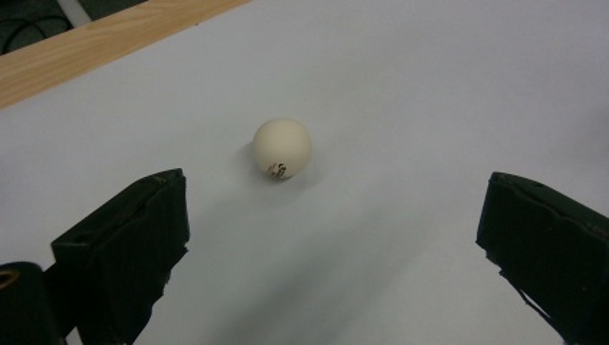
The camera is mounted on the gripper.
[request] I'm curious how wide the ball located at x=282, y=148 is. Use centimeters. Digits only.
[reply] 3.8
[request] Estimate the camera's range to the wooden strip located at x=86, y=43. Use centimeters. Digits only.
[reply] 31.2
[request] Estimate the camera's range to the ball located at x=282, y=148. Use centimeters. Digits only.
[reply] 19.6
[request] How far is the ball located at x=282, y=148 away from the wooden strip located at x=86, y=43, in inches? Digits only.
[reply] 10.4
